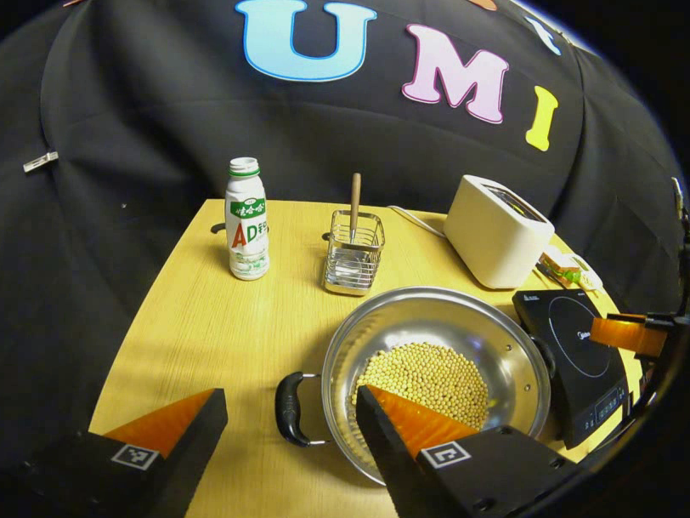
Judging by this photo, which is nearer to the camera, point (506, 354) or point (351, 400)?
point (351, 400)

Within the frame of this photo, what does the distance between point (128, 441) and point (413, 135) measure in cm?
81.6

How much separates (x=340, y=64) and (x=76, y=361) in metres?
1.084

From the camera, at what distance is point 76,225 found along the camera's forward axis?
441 mm

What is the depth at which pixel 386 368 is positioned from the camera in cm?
30.5

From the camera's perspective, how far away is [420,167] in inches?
29.08

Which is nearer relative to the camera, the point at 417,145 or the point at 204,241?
the point at 204,241

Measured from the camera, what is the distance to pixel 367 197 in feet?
2.572

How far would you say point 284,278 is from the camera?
42.3 cm

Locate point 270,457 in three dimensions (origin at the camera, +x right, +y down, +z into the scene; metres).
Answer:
(-0.061, 0.220, 0.195)

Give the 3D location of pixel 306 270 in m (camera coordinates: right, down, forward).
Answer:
(-0.063, 0.021, 0.449)

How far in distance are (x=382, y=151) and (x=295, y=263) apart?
0.452 metres

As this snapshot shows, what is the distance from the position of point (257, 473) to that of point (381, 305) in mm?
247

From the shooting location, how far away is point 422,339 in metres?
0.345

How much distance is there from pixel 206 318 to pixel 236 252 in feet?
0.375

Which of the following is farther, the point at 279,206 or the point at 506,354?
the point at 279,206

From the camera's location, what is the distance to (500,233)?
434 millimetres

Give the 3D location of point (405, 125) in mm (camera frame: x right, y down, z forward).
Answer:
(179, -402, 646)

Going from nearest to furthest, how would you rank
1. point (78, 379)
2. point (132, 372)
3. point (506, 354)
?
point (132, 372)
point (506, 354)
point (78, 379)

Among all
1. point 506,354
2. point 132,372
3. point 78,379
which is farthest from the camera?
point 78,379

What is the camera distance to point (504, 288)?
498mm

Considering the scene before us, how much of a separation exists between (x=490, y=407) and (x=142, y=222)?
0.882 metres

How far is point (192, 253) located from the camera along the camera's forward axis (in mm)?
425
